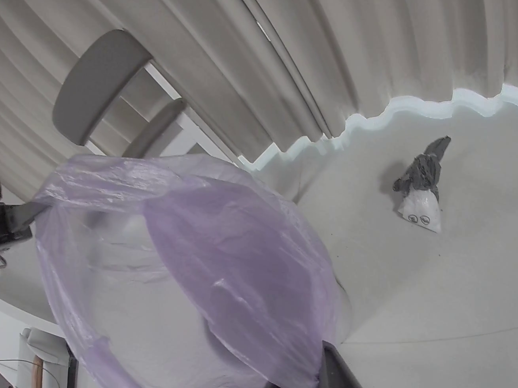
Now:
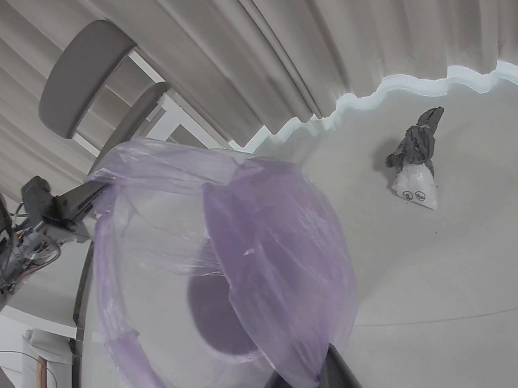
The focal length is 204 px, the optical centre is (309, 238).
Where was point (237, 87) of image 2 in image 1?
[250, 105]
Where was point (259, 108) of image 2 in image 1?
[271, 126]
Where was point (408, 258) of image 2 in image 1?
[411, 279]
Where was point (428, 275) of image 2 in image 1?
[431, 296]
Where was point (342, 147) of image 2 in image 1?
[350, 168]
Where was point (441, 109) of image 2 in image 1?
[448, 139]
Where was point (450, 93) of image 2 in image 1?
[456, 116]
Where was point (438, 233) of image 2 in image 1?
[441, 256]
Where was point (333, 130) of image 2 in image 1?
[342, 150]
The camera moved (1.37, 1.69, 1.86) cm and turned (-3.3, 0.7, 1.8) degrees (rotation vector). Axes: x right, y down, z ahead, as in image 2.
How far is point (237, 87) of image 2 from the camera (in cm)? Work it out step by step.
In image 1: (250, 105)
Lens distortion: too large to triangulate
Depth ~ 57.6 cm
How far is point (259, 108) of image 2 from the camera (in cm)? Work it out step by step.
In image 1: (271, 126)
Lens distortion: too large to triangulate
Depth ~ 66.7 cm
